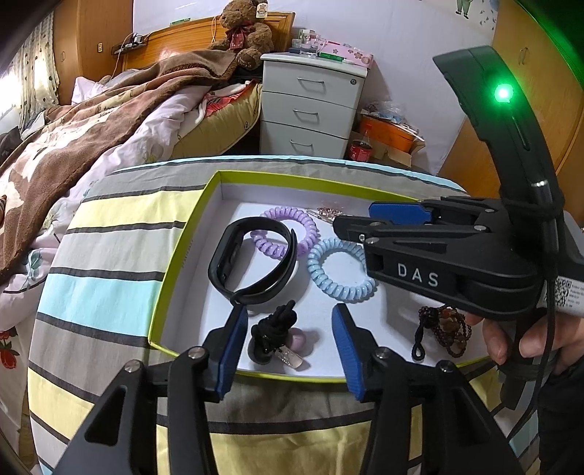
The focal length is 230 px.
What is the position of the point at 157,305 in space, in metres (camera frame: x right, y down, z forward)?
(-0.071, 0.029, 0.104)

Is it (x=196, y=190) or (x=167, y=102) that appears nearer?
(x=196, y=190)

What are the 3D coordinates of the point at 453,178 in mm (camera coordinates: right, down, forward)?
(880, -390, 911)

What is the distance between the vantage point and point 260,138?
3.188 ft

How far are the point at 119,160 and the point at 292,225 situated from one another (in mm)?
408

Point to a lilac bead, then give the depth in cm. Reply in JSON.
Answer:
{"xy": [297, 338], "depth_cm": 12.1}

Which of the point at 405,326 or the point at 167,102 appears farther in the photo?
the point at 167,102

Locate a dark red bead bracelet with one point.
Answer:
(449,329)

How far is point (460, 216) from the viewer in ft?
0.38

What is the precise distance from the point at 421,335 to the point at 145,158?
1.794ft

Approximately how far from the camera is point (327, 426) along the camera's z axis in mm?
104

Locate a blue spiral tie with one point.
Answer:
[343, 292]

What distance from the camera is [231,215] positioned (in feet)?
0.62

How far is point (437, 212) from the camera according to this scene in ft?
0.45

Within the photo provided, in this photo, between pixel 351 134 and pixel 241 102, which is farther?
pixel 351 134

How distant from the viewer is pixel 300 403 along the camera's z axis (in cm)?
11.2

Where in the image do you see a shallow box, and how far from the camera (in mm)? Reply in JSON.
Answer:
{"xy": [182, 255], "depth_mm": 134}

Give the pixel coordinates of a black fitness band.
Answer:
[252,266]

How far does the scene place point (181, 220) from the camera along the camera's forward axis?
0.598ft

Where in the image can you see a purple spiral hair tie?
(310, 227)

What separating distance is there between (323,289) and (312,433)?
0.10 metres

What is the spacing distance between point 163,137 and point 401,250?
0.55m

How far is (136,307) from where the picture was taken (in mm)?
132
